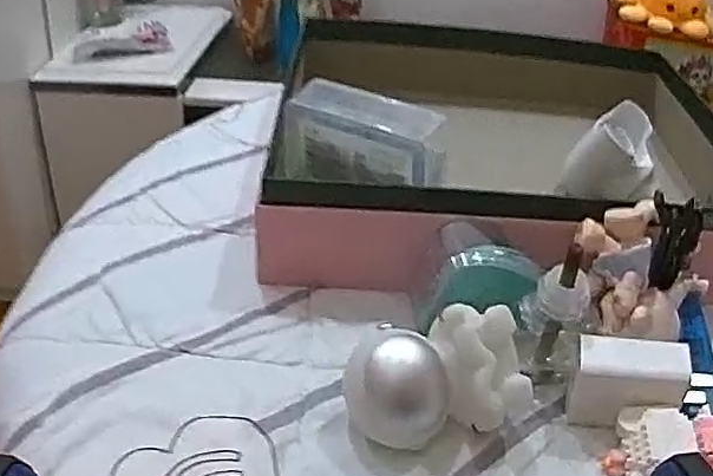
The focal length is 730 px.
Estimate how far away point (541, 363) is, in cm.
31.3
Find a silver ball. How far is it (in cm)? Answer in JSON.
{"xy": [391, 380], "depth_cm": 27.4}
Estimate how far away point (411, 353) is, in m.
0.278
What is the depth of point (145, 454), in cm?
27.5
